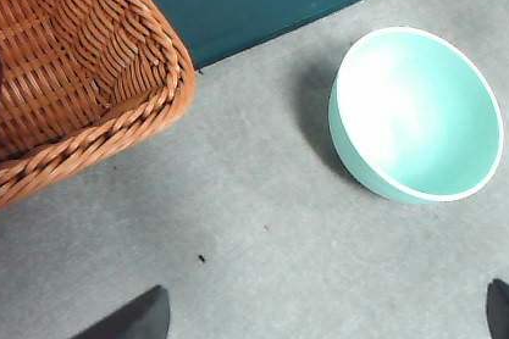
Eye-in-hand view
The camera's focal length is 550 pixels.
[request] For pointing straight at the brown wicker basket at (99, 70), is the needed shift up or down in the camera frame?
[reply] up
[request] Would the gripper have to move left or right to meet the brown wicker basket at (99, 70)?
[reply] left
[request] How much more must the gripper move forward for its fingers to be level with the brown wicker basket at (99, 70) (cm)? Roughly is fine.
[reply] 21 centimetres
